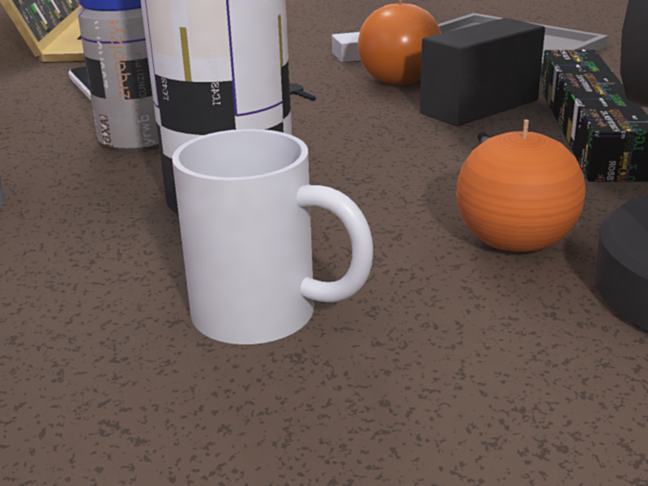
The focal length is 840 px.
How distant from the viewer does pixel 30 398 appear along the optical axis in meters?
0.386

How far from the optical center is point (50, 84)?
0.817 metres

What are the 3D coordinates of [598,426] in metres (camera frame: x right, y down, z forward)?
(0.117, 0.078, 0.359)

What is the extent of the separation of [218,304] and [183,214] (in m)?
0.047

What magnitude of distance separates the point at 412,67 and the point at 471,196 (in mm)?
308

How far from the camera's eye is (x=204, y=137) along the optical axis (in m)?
0.427

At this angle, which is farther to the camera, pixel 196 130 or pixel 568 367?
pixel 196 130

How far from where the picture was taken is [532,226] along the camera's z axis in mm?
461

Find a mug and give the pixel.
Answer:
(257, 235)

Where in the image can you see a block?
(480,70)

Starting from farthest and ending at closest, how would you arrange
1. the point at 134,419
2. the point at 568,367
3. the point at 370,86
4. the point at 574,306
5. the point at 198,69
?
the point at 370,86
the point at 198,69
the point at 574,306
the point at 568,367
the point at 134,419

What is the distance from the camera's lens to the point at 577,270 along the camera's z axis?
0.475 metres

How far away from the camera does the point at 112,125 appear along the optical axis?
0.639 m

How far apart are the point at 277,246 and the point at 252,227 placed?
0.017 m

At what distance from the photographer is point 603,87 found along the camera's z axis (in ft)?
2.126

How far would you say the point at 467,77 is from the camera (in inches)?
26.37

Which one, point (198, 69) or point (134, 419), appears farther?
point (198, 69)

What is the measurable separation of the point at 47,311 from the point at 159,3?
0.609 ft

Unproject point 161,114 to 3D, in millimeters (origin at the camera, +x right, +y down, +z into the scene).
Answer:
(-101, -80, 525)
